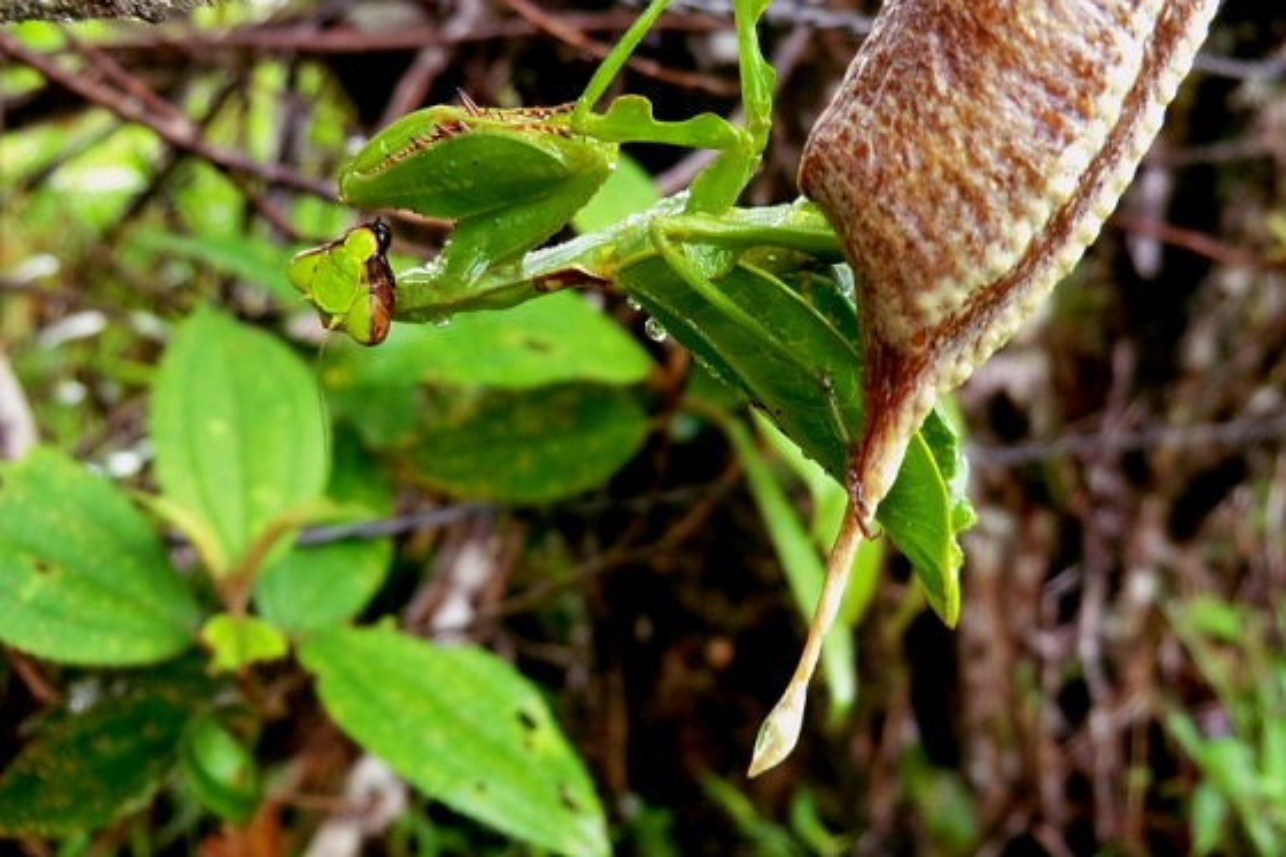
The distance separating the mantis egg case @ (1013, 81) and the green praying mantis @ (655, 265) is roughly 1.1 inches.
The camera sees the green praying mantis @ (655, 265) at a depth of 4.7 inches.
The distance between the lens and the mantis egg case is 4.1 inches.
